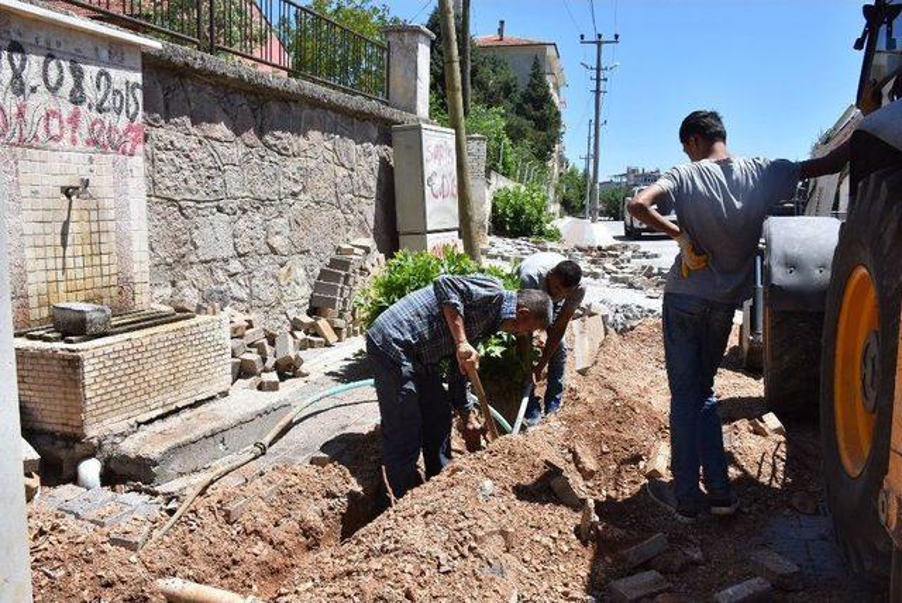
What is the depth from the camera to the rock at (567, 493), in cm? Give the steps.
Edge pixels: (554, 477), (579, 508)
True span parallel to the image plane: about 19.0 cm
Apparent span = sqrt((579 - 554)^2 + (508 - 477)^2) = 40 px
Focal length: about 830 px
Distance = focal length * true span / apparent span = 830 * 19.0 / 40 = 394.2 cm
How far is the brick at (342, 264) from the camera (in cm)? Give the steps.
Edge pixels: (329, 260), (355, 266)
True span parallel to the image plane: about 27.1 cm
Apparent span = sqrt((355 - 329)^2 + (266 - 260)^2) = 27 px
Distance = focal length * true span / apparent span = 830 * 27.1 / 27 = 833.1 cm
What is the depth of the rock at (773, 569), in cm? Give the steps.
Edge pixels: (750, 554), (802, 584)
True span parallel to the image plane: about 22.4 cm
Apparent span = sqrt((802 - 750)^2 + (584 - 554)^2) = 60 px
Distance = focal length * true span / apparent span = 830 * 22.4 / 60 = 309.9 cm
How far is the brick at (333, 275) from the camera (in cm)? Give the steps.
Edge pixels: (319, 273), (348, 279)
True span parallel to the image plane: about 30.2 cm
Apparent span = sqrt((348 - 319)^2 + (279 - 273)^2) = 30 px
Distance = focal length * true span / apparent span = 830 * 30.2 / 30 = 835.5 cm
